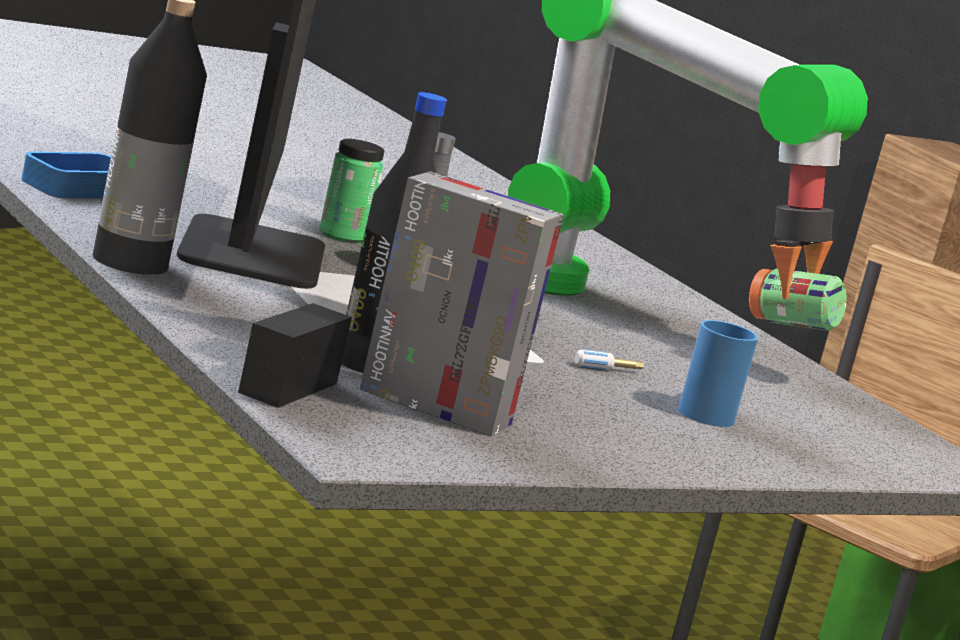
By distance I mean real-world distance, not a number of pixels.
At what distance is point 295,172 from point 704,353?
927 millimetres

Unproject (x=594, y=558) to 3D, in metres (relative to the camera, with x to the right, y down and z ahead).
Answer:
(0.240, 0.500, 4.706)

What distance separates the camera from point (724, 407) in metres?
2.50

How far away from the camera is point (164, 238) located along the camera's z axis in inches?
100.66

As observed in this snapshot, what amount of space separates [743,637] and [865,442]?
6.435 feet

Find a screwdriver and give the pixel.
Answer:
[603, 361]

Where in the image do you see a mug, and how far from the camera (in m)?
[717,373], 2.488 m

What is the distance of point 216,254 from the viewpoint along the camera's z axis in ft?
8.75

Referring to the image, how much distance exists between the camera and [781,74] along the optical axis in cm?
265.4

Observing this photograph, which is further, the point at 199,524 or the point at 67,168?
the point at 199,524

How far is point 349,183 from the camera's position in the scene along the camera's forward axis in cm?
288.0

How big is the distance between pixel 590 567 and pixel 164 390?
43.32 inches

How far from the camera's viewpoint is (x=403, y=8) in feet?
21.56

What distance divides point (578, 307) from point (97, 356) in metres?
2.56

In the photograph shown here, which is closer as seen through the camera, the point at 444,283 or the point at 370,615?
the point at 444,283

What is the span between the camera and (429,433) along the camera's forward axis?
2254 millimetres

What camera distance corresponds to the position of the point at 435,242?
2.27m

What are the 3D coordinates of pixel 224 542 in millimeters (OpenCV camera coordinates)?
(-493, 429, 4329)

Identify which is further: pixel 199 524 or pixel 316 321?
pixel 199 524
